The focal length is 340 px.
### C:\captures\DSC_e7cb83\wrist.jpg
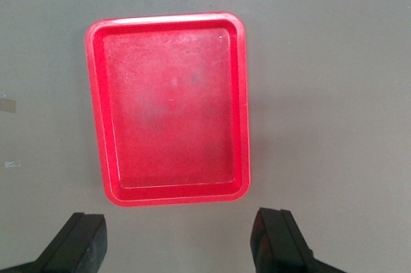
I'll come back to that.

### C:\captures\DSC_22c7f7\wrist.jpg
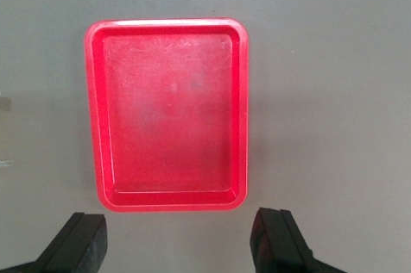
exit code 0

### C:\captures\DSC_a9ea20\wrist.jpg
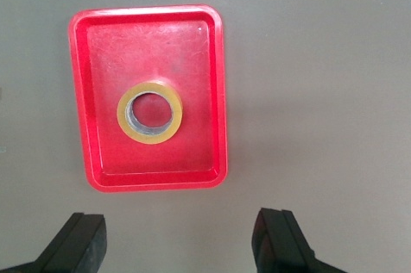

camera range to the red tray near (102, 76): 61.3 centimeters
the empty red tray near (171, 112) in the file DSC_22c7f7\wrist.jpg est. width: 26.5 centimeters
